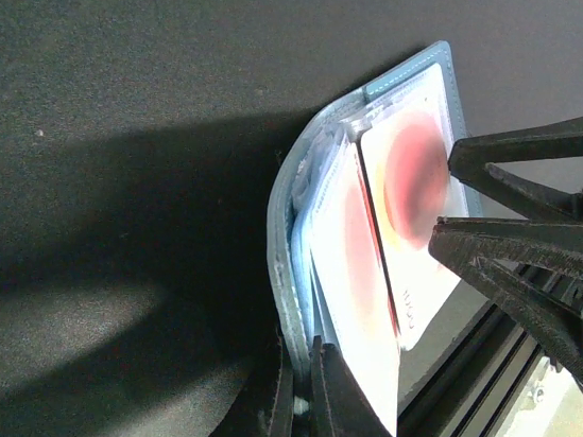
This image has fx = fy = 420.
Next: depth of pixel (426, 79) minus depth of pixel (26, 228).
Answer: 7.6 cm
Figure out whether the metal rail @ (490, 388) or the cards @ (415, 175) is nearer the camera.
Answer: the cards
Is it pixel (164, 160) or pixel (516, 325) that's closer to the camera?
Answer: pixel (164, 160)
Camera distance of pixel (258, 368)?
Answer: 7.8 cm
